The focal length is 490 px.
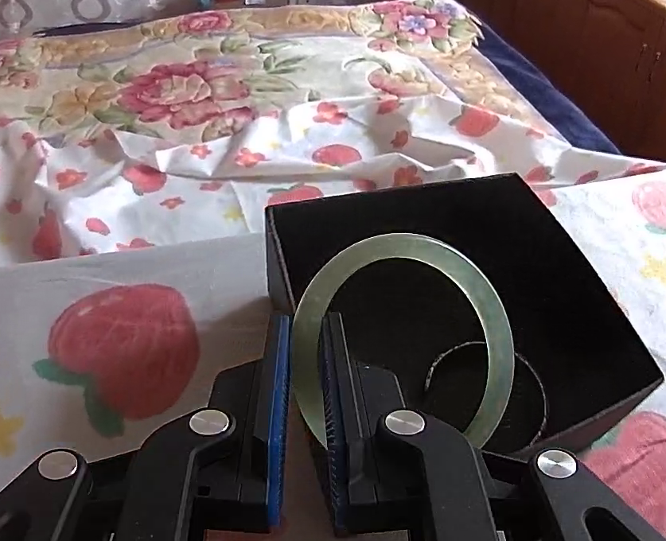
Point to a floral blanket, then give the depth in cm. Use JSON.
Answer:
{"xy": [180, 79], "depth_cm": 94.7}

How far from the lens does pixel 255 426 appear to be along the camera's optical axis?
0.08 metres

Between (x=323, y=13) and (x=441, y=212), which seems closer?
(x=441, y=212)

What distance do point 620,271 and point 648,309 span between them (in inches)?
1.23

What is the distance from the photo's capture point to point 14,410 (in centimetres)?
18.4

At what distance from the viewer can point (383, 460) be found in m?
0.07

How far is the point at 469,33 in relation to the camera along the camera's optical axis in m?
1.14

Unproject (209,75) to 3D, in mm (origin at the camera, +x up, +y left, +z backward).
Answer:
(412, 262, -960)

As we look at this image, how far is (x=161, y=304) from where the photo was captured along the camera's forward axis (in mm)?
234

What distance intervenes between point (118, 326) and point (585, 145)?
93.4 cm

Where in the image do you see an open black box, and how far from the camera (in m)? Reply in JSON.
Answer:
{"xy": [570, 270], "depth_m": 0.200}

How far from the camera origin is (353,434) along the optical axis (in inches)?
3.10

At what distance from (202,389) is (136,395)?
0.03 m

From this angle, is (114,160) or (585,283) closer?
(585,283)

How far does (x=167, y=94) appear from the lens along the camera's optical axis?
899 mm

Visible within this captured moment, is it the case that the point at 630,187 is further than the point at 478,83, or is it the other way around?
the point at 478,83

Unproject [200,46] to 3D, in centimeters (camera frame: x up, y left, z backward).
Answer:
(52.6, 31.4, -104.3)

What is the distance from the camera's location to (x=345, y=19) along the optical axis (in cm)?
116.2

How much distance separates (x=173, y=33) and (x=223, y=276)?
1071 millimetres

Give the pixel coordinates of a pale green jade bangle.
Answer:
[474,286]
